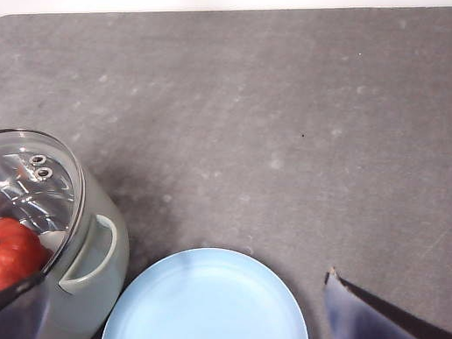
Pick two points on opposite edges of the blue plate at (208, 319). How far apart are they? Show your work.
Real span: about 19.8 cm
Opposite edges: (103, 333), (307, 333)
Span in pixels = 307 - 103 = 204 px
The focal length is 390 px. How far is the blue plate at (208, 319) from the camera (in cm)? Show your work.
Depth = focal length * real span / span in pixels = 390 * 19.8 / 204 = 37.9 cm
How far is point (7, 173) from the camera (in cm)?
45.2
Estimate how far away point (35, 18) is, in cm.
89.5
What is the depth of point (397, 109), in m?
0.501
